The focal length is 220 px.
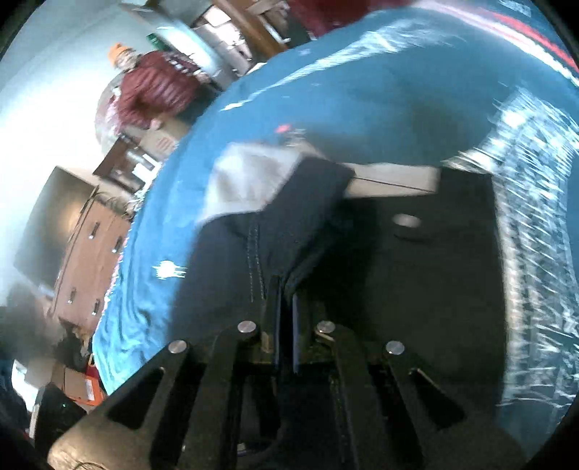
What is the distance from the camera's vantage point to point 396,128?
0.232 metres

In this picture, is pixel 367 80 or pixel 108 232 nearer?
pixel 367 80

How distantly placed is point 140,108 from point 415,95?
1776mm

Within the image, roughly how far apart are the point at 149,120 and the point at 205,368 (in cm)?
181.1

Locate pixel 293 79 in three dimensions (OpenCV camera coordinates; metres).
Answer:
(0.020, -0.418, 0.513)

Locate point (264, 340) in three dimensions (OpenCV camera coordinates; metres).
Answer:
(-0.008, 0.041, 0.076)

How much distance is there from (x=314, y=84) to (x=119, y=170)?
1754 millimetres

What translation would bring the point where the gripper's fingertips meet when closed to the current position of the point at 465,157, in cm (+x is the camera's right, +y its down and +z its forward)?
(17.1, -10.8, 2.6)

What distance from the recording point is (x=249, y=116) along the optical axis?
53.5cm

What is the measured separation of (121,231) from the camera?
1146mm

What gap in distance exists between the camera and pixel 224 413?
42 mm

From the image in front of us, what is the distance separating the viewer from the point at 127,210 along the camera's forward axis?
4.483 feet

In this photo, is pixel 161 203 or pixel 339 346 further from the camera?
pixel 161 203

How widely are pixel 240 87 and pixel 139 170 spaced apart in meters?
1.235

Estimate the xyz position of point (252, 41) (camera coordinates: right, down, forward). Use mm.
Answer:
(-300, -1674, 1413)

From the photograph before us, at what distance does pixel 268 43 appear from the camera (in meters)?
1.387

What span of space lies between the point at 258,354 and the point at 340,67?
0.560m

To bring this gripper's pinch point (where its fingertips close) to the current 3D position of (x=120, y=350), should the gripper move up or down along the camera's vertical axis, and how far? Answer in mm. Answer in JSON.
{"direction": "down", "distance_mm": 261}

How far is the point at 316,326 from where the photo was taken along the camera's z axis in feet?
0.262

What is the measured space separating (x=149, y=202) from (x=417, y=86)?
811mm

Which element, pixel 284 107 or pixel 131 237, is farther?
pixel 131 237

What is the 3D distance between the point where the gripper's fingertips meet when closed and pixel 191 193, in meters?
0.462

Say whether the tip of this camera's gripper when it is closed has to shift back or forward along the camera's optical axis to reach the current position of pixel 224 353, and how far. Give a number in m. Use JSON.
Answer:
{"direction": "back", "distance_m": 0.064}

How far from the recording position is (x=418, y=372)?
5.3cm

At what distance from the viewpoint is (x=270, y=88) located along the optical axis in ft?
1.865

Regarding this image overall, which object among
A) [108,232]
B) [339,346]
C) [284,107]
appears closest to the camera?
[339,346]

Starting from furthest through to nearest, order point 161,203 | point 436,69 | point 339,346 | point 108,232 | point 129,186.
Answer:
point 129,186, point 108,232, point 161,203, point 436,69, point 339,346
